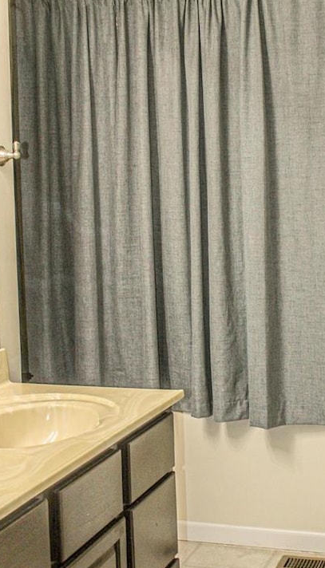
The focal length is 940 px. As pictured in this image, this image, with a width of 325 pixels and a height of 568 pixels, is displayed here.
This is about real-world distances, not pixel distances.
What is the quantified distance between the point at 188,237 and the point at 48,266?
543 mm

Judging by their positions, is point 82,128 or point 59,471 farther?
point 82,128

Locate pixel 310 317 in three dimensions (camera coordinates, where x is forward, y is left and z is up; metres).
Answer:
(3.27, -0.52, -0.12)

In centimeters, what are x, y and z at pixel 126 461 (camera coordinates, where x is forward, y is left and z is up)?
(227, 9, -43)

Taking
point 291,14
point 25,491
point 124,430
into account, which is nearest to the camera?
point 25,491

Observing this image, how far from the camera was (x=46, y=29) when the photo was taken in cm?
346

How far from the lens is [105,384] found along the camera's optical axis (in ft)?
11.5

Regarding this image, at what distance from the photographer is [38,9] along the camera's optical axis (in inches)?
136

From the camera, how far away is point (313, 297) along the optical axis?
3261 millimetres

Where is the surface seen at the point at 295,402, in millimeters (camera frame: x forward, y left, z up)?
(3321, -469, -420)

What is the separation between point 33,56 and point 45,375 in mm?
1186

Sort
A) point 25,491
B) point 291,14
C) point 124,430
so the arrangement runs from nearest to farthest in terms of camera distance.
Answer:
point 25,491 < point 124,430 < point 291,14

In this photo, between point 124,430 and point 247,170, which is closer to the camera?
point 124,430

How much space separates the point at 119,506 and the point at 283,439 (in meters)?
1.30

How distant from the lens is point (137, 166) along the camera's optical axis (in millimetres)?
3374

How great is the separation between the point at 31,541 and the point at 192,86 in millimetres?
1925

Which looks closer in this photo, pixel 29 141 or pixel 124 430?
pixel 124 430

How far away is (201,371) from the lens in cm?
337

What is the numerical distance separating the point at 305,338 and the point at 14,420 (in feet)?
4.11

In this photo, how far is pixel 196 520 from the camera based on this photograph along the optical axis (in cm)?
356

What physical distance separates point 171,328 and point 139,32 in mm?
1072

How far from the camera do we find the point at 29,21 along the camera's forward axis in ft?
11.4

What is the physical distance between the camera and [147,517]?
2390 millimetres
